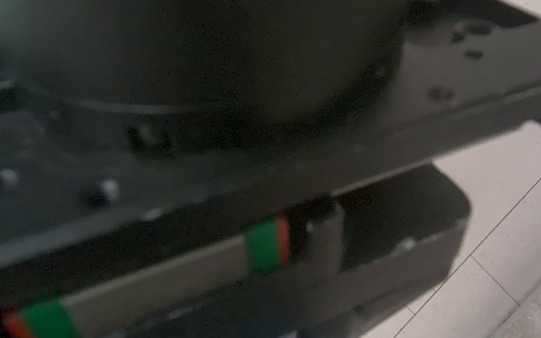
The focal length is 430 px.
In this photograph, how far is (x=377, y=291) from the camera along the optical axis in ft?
0.212

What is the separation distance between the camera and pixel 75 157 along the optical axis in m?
0.050

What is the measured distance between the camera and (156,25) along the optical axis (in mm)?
41

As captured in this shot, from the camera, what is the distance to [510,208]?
1.626 feet

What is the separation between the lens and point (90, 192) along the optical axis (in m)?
0.045

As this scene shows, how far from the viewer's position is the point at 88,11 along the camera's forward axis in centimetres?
4.1

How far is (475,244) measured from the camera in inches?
19.70
